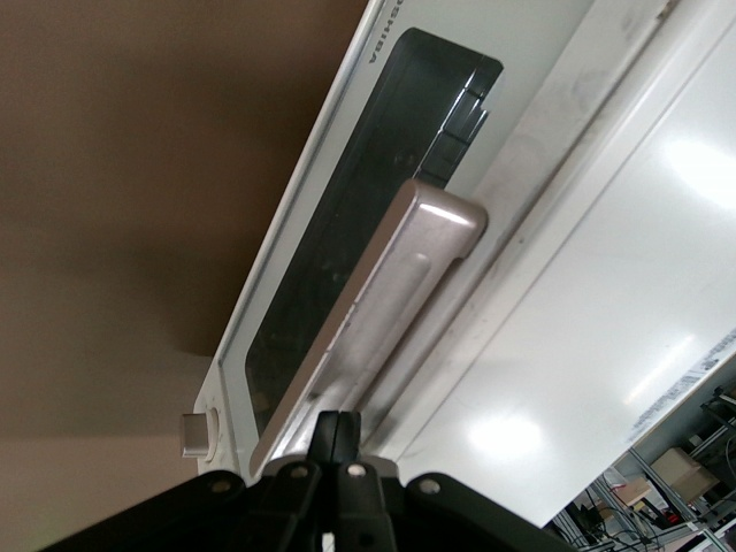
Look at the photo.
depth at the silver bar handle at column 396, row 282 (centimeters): 13.8
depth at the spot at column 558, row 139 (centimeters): 12.3
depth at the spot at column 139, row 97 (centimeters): 24.5
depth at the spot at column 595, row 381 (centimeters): 19.2
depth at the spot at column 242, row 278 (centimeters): 34.4
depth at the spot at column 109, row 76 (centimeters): 23.4
